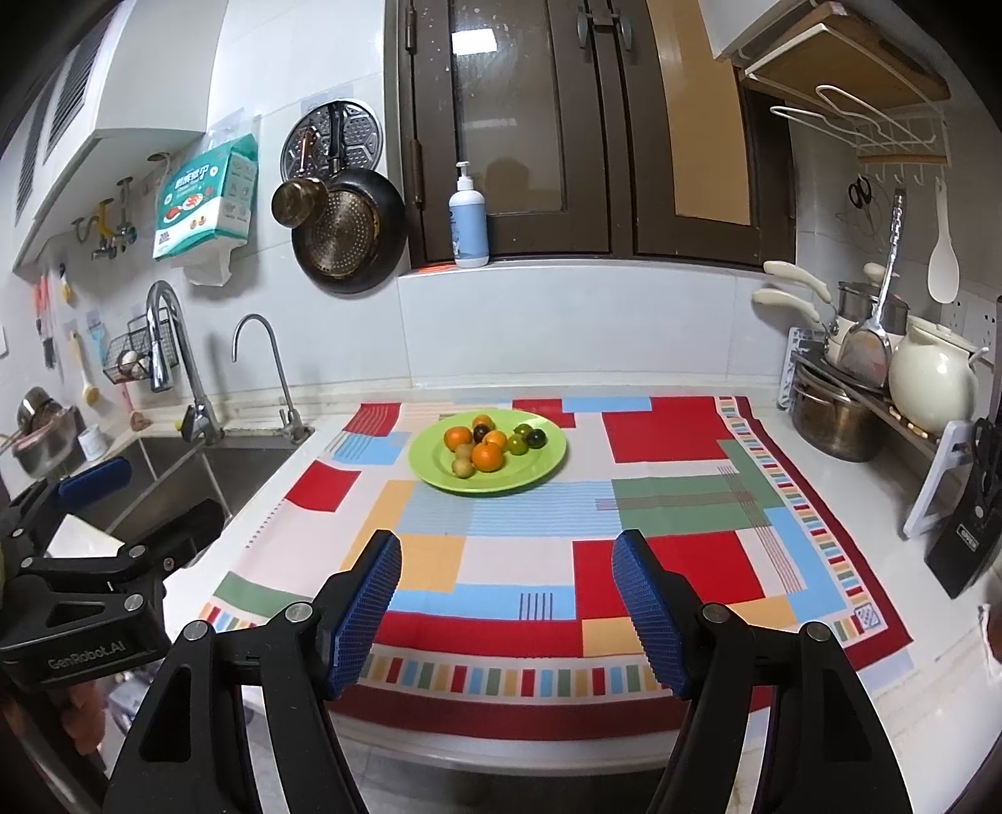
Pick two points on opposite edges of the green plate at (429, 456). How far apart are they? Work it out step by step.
Actual size ≈ 21.8 cm
Opposite edges: (409, 454), (566, 448)
Apparent size = √((566 - 409)² + (454 - 448)²) = 157 px
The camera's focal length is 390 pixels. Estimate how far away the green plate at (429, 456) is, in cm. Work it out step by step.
Distance from the camera = focal length × actual size / apparent size = 390 × 21.8 / 157 = 54.2 cm
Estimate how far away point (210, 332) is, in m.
0.68
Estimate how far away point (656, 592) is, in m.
0.08
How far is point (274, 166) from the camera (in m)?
0.50
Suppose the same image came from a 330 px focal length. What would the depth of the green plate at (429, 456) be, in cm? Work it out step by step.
Distance from the camera = focal length × actual size / apparent size = 330 × 21.8 / 157 = 45.8 cm
